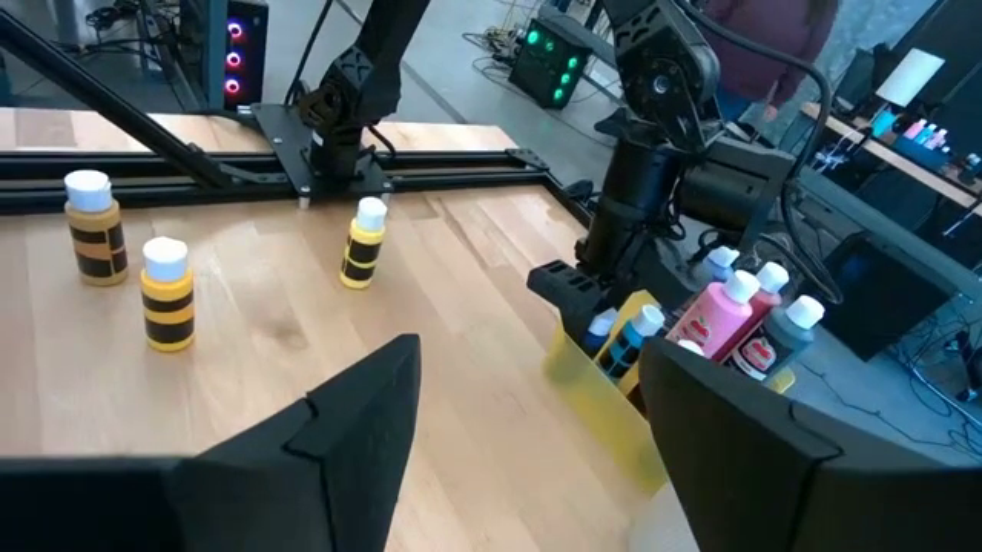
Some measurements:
### If the white cap at 86,183 started tipping sideways toward the pink bottle at 721,312, which side of the white cap at 86,183, right or left as the camera sees it, would need a brace?
right

### Suppose the photo is turned upside down. Does the pink bottle at 721,312 end up nearer the bottom than the white cap at 86,183?
no

### Should the camera pan right to bring the white cap at 86,183 to the centre of the shot?
no

